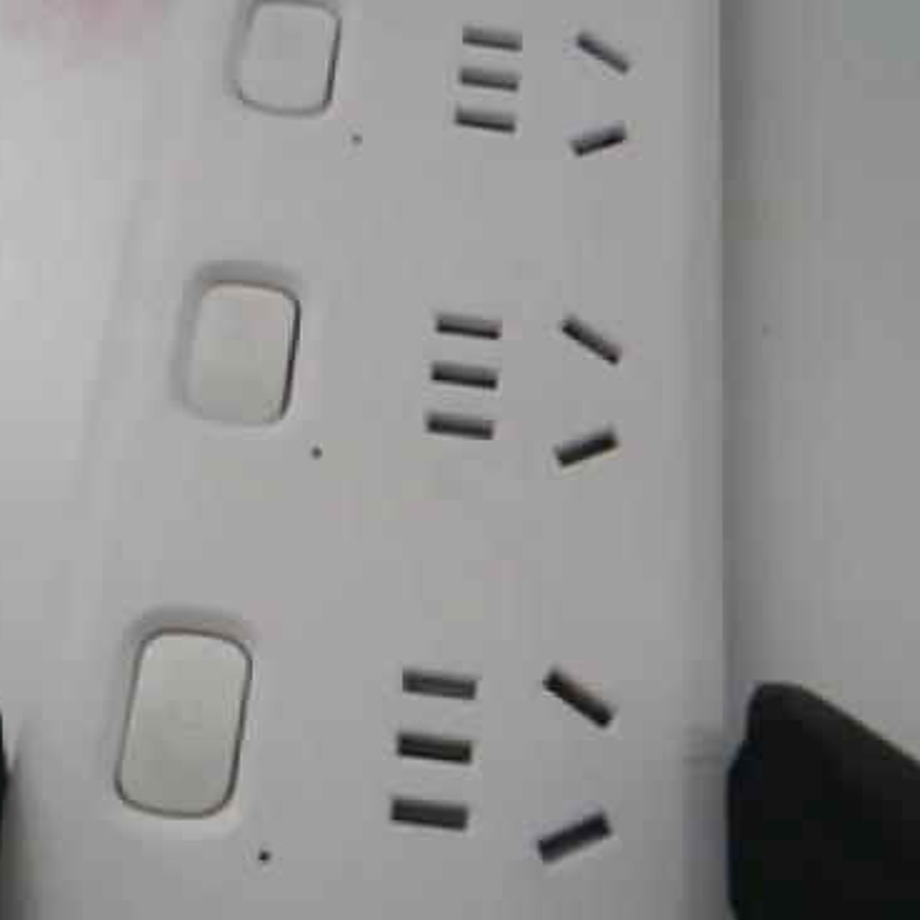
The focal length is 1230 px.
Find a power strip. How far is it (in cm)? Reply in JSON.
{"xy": [366, 836], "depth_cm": 10.8}
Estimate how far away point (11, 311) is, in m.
0.168
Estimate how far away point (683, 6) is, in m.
0.151
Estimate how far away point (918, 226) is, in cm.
18.6
